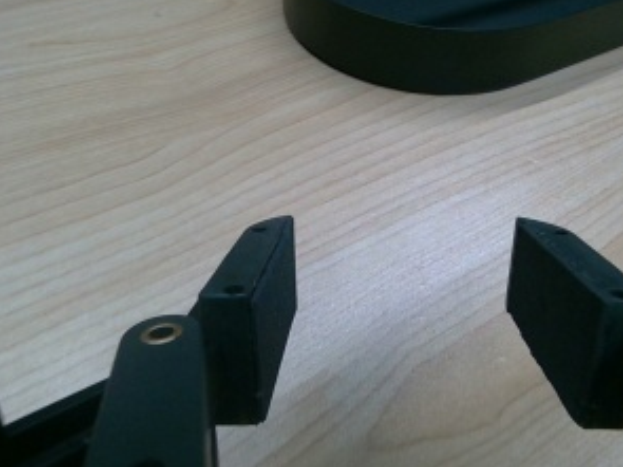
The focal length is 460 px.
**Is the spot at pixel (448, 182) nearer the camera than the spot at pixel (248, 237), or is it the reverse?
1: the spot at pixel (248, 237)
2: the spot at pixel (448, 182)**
1

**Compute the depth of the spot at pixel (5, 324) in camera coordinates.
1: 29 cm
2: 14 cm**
2

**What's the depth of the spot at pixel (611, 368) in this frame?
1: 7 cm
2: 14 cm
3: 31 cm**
1

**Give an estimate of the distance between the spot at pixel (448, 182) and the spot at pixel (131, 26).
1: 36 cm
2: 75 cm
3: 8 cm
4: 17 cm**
4

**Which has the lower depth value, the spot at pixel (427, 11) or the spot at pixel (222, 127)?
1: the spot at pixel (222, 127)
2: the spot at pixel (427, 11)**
1

